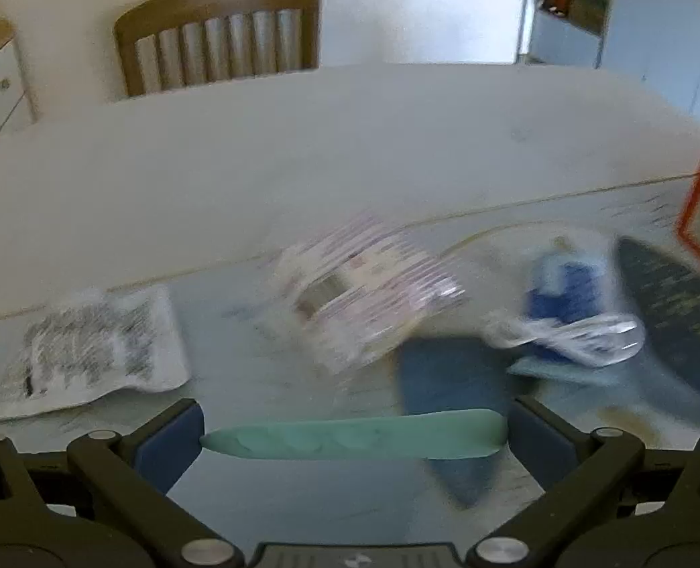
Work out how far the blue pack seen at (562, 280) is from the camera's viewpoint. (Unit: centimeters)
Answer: around 25.8 centimeters
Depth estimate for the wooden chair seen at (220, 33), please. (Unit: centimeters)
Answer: around 97.0 centimeters
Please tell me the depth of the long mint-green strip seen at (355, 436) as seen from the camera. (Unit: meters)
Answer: around 0.137 meters
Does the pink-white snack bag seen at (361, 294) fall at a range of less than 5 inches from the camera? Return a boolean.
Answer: false
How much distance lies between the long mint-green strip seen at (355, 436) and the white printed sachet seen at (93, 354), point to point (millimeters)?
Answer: around 145 millimeters
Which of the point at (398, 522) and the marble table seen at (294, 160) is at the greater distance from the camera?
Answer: the marble table seen at (294, 160)
